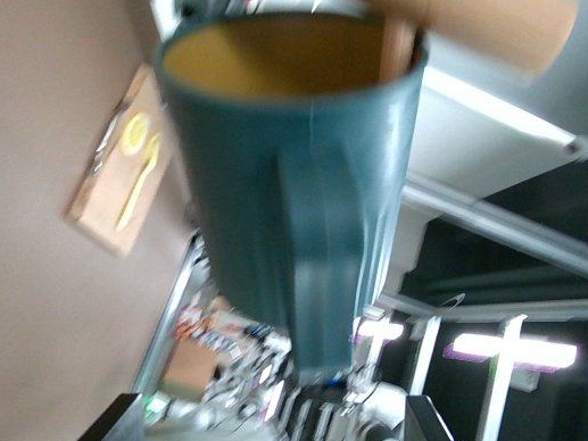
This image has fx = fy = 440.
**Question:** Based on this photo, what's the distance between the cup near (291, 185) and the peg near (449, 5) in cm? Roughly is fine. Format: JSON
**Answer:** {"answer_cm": 7}

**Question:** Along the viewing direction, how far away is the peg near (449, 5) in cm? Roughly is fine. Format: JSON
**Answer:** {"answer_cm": 12}

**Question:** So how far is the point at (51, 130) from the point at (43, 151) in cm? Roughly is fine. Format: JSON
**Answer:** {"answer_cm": 2}

